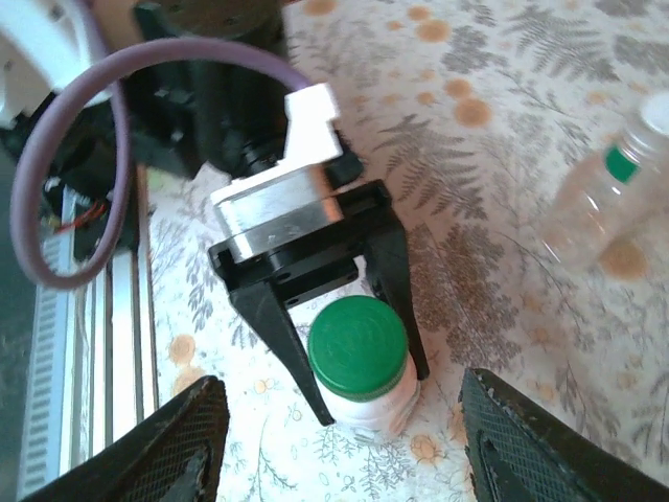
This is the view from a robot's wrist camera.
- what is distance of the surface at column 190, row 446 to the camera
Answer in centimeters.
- About 7.4 centimeters.
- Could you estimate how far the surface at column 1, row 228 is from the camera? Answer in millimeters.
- Maybe 483 millimeters.
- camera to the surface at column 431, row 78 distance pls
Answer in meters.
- Estimated at 0.487 meters.
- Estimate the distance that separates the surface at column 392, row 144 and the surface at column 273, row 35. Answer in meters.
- My estimate is 0.285 meters.
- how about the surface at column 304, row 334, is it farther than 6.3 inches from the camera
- Yes.
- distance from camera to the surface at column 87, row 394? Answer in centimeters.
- Close to 37.8 centimeters.
